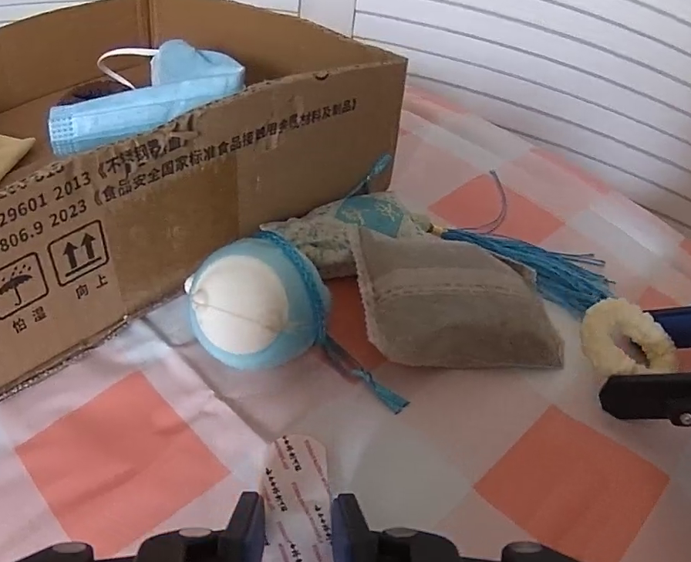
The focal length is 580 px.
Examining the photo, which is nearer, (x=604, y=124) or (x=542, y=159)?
(x=542, y=159)

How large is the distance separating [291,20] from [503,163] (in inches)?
5.88

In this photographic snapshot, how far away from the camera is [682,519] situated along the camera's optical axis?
0.562ft

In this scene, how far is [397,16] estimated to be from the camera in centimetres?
46.0

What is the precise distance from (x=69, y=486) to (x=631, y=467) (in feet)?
0.651

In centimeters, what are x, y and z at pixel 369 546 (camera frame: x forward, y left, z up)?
(10.2, -0.5, -5.0)

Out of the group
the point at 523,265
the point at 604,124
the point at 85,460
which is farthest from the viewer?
the point at 604,124

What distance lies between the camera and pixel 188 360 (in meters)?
0.205

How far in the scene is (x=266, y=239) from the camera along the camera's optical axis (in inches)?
7.56

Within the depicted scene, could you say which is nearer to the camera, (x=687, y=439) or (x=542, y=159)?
(x=687, y=439)

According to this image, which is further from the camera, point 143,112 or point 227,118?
point 143,112

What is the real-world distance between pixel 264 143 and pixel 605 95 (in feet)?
1.139

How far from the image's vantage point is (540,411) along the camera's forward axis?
0.205m

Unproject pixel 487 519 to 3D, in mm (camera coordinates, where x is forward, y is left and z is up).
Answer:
(169, -47, -74)

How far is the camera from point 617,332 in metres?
0.213

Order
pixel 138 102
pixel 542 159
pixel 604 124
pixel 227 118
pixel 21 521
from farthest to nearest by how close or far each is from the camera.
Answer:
pixel 604 124 → pixel 542 159 → pixel 138 102 → pixel 227 118 → pixel 21 521

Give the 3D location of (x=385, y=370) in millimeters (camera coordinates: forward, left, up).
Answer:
(211, -15, -33)

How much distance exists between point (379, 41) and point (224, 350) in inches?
15.19

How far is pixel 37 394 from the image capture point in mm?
185

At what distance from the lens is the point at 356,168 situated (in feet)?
0.863

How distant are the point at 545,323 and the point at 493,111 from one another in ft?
1.020

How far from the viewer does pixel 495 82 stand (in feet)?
1.528

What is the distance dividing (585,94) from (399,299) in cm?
34.1
